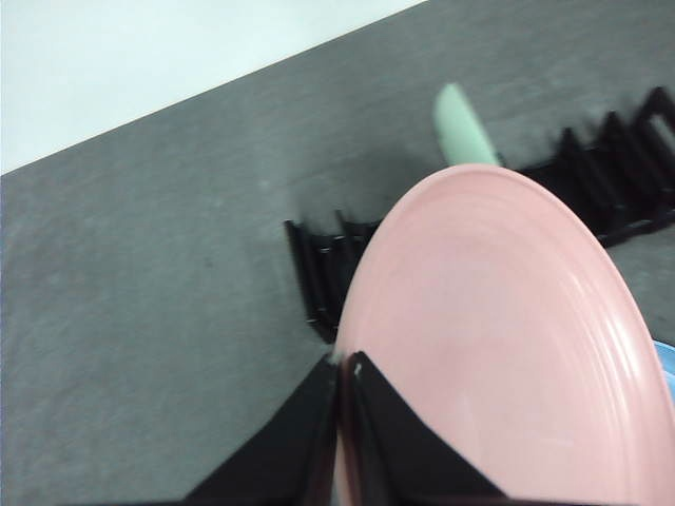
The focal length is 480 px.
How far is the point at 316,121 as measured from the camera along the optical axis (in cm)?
65.9

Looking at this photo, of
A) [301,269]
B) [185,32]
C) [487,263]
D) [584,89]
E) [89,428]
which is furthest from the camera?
[185,32]

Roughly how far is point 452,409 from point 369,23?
683 mm

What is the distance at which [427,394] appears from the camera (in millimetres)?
145

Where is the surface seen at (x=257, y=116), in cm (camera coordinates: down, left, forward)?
(-19.6, 12.5, 68.6)

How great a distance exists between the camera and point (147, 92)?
2.302 feet

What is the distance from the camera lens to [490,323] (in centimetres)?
16.7

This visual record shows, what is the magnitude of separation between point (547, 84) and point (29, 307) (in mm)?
725

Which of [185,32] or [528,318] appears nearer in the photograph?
[528,318]

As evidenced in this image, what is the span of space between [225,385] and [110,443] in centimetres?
14.0

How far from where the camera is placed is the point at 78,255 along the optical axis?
648mm

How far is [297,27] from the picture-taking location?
0.68 metres

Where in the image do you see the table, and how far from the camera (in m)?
(158, 316), 0.581 m

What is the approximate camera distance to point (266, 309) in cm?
55.5

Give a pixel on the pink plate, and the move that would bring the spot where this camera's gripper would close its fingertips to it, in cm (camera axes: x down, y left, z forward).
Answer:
(507, 349), offset (0.4, -5.6, 4.5)

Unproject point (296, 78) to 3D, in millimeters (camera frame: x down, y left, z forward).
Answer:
(-256, 71, 701)

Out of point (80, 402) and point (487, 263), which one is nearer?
point (487, 263)

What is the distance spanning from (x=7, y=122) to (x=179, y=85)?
24.3cm

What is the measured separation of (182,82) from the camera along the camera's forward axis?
70.5 cm
